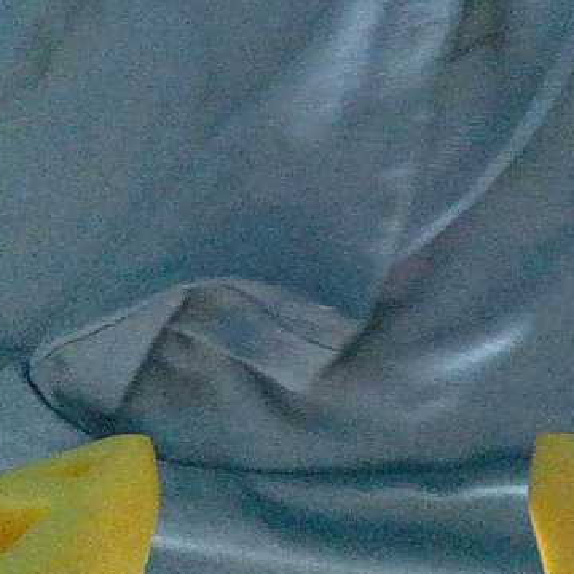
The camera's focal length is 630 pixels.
the grey fabric seen at (308,168) horizontal side vs hand:
Left.
end effector to the grey fabric seen at (308,168) axial:
12.7 cm.
